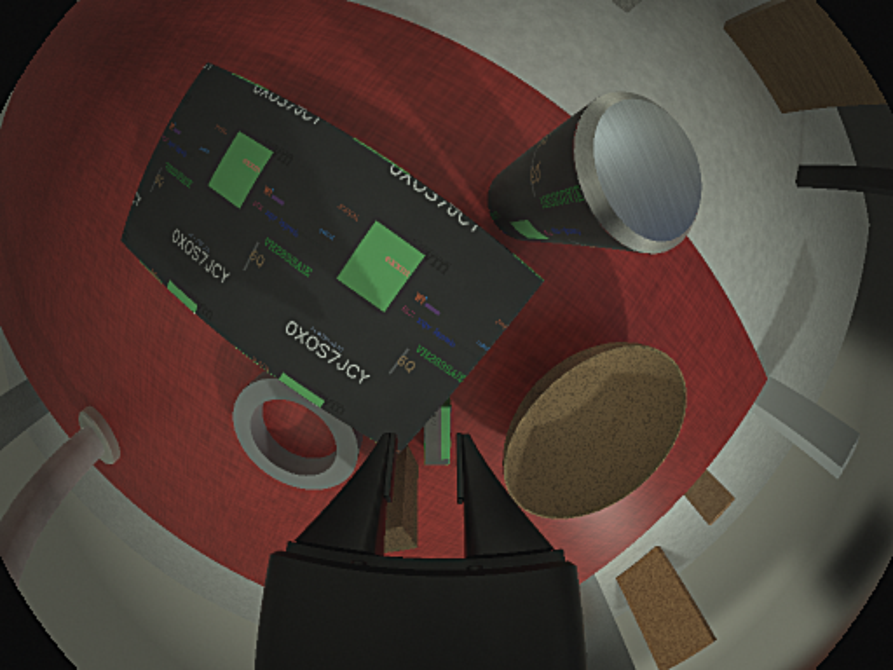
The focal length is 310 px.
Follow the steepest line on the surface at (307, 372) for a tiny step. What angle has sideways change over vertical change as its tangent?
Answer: 90°
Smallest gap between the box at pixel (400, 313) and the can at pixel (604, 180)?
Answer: 1.5 centimetres
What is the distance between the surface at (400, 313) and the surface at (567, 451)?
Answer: 20.8 centimetres
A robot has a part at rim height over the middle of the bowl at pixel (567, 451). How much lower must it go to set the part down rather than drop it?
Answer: 5.2 centimetres
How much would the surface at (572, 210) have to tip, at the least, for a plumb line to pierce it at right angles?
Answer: 90°
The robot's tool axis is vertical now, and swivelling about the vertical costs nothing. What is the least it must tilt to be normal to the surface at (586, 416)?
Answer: 0°
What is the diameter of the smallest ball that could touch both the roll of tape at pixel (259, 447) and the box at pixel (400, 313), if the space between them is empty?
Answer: 2.0 centimetres
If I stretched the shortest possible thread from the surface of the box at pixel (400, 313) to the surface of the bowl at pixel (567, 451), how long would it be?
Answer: 4.7 centimetres
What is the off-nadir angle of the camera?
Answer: 18°
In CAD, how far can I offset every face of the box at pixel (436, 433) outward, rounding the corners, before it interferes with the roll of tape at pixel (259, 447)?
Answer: 5.1 centimetres
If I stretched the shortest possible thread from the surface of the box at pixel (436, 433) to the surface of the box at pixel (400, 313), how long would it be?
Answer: 0.7 centimetres
